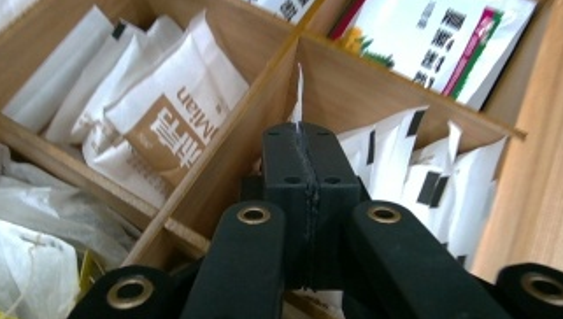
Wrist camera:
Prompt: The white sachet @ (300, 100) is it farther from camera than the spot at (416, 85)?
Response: Yes

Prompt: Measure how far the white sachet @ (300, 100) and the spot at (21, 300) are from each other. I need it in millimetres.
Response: About 99 mm

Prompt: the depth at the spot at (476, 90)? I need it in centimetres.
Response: About 14.0 cm

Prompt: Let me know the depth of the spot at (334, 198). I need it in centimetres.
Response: About 6.0 cm

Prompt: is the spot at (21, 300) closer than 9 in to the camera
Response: Yes

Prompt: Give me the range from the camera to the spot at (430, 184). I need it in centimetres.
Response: About 10.5 cm

